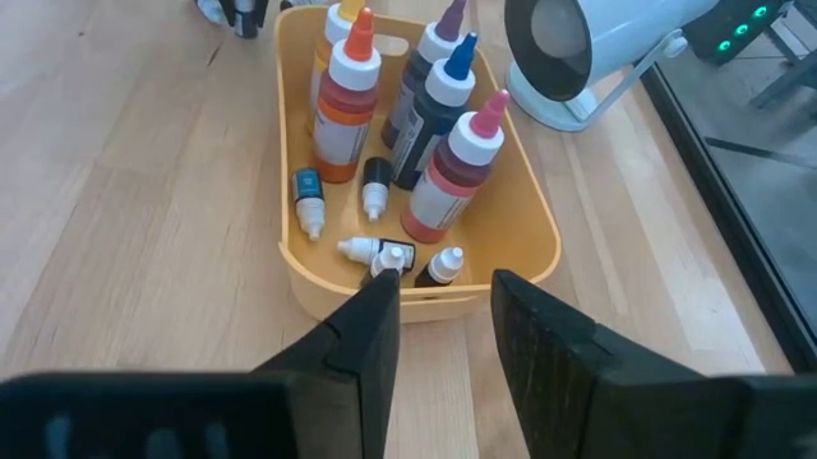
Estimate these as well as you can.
How far does the camera sit from the orange rounded plastic tray at (534, 218)? [m] Approx. 0.238 m.
Left or right: where is the orange rounded plastic tray at (534, 218) relative to the jaws? Right.
